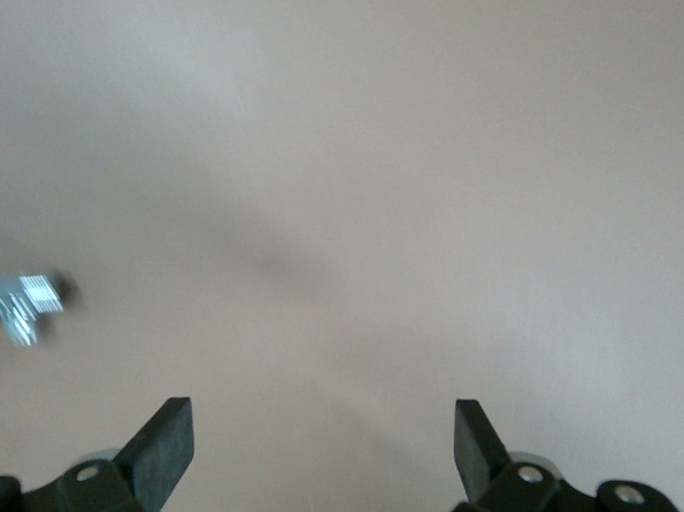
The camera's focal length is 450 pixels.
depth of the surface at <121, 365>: 29.5 cm.
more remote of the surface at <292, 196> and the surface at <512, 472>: The surface at <292, 196>.
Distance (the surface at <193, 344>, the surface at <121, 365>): 5.0 cm.
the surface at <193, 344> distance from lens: 29.4 cm.
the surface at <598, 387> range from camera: 29.6 cm.
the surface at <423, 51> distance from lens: 27.9 cm.
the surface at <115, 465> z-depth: 11.3 cm.
